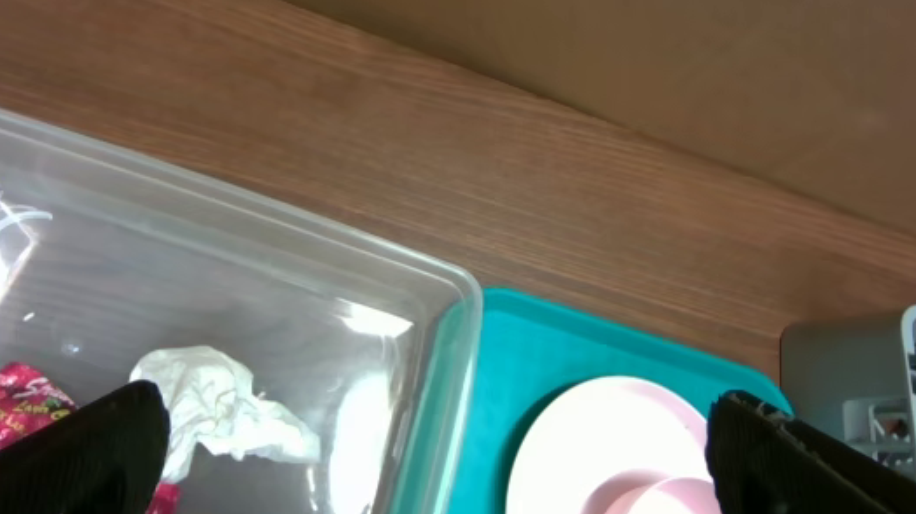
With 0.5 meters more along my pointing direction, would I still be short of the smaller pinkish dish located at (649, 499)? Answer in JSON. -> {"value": false}
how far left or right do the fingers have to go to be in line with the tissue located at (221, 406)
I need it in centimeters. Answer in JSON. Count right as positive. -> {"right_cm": -12.2}
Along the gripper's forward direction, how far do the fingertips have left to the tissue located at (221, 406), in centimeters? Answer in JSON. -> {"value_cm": 16.5}
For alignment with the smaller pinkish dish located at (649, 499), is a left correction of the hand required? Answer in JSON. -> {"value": false}
